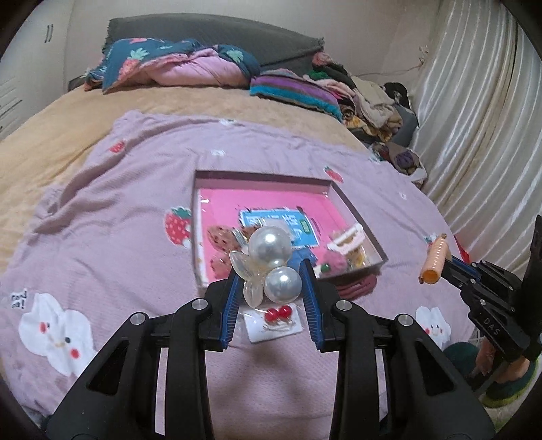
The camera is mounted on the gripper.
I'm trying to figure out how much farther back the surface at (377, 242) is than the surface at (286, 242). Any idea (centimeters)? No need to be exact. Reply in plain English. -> Measured from the camera, the surface at (377, 242) sits behind the surface at (286, 242) by 23 cm.
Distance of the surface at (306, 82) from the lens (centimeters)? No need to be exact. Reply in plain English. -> Along the camera's viewing axis, the surface at (306, 82) is 111 cm out.
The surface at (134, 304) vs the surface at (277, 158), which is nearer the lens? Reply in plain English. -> Depth-wise, of the surface at (134, 304) and the surface at (277, 158), the nearer is the surface at (134, 304).
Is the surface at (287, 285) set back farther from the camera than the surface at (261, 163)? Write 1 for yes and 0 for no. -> 0
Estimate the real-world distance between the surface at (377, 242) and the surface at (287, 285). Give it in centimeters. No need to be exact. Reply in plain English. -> The direct distance between the surface at (377, 242) and the surface at (287, 285) works out to 30 cm.
